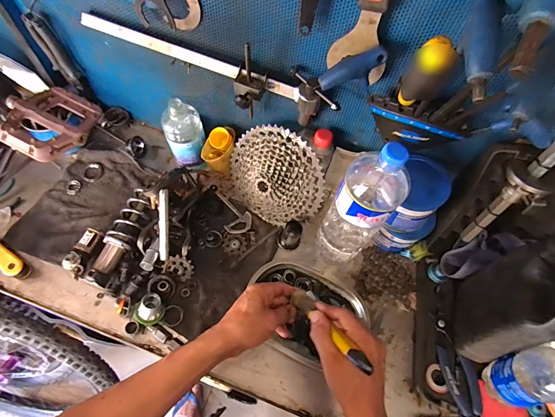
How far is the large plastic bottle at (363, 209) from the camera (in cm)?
53.2
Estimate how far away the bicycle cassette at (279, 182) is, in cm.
61.2
